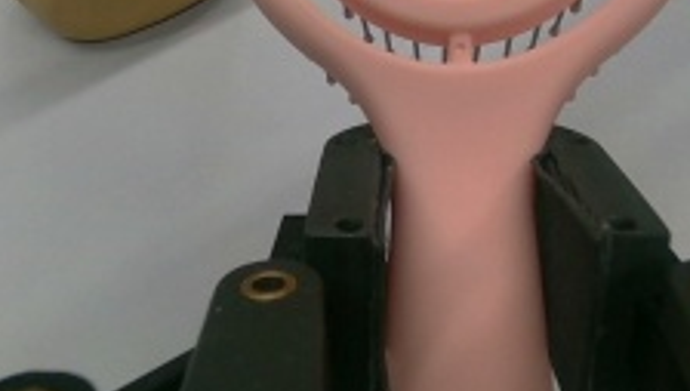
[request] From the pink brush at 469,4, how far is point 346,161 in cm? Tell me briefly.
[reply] 2.5cm
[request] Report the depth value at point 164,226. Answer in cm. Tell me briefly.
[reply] 20.3cm, roughly.
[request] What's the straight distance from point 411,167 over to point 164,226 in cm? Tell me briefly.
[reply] About 13.7cm apart.
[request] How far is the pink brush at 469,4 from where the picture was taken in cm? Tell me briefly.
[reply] I'd estimate 7.9cm.
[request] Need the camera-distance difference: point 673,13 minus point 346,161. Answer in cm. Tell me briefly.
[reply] Around 16.0cm deeper.
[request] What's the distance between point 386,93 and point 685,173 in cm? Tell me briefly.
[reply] They're about 16.1cm apart.
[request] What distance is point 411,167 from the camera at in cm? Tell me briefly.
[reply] About 8.2cm.
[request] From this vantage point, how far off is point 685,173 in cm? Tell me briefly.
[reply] 20.6cm from the camera.
